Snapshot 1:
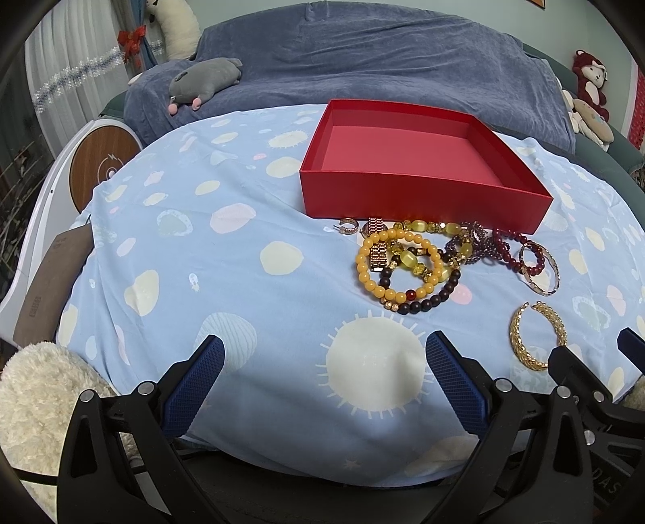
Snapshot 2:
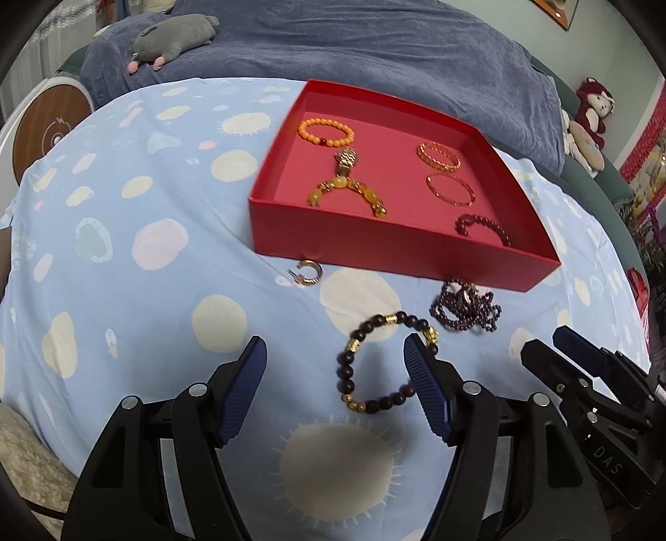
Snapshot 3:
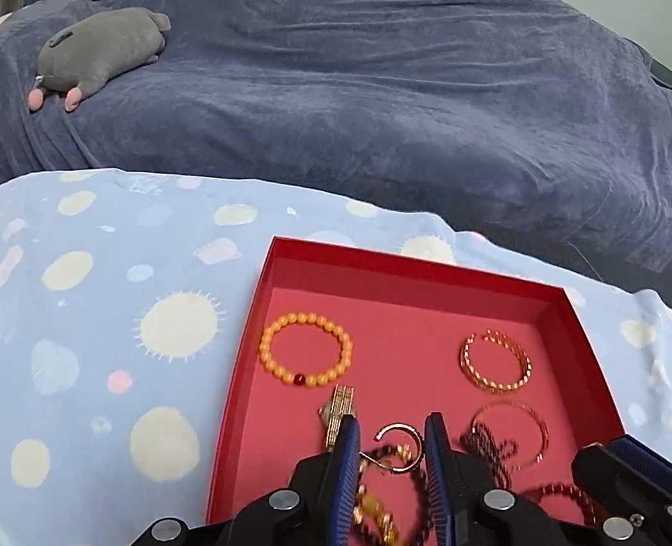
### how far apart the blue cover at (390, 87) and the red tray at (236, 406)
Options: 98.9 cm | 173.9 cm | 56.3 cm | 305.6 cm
98.9 cm

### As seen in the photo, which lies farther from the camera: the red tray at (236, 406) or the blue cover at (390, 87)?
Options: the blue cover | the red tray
the blue cover

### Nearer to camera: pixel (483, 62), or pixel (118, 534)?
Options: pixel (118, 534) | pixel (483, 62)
pixel (118, 534)

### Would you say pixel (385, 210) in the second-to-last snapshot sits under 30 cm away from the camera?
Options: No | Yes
Yes

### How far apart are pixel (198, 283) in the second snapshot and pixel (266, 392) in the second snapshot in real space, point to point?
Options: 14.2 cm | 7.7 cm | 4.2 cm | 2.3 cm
7.7 cm

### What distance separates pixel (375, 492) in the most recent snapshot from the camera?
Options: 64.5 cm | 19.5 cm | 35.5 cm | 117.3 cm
19.5 cm

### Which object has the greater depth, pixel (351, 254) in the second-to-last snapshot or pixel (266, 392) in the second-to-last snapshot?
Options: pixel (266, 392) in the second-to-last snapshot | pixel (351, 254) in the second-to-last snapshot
pixel (351, 254) in the second-to-last snapshot

